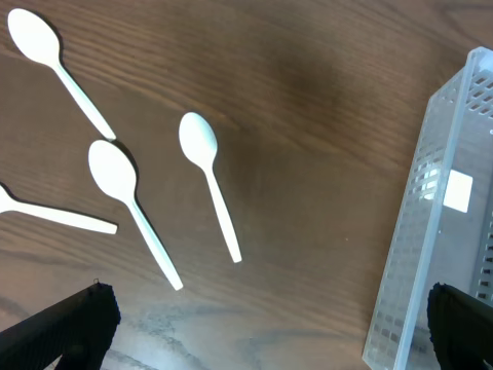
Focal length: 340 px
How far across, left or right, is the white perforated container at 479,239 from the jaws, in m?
right: 0.245
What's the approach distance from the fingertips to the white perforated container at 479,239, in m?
0.247
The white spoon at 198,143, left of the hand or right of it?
left
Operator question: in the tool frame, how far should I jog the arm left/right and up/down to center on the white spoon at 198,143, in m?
left: 0.074; down: 0.045
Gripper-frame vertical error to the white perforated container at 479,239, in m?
down: 0.154
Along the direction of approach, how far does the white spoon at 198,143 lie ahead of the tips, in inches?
10.6
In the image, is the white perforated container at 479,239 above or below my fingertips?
above
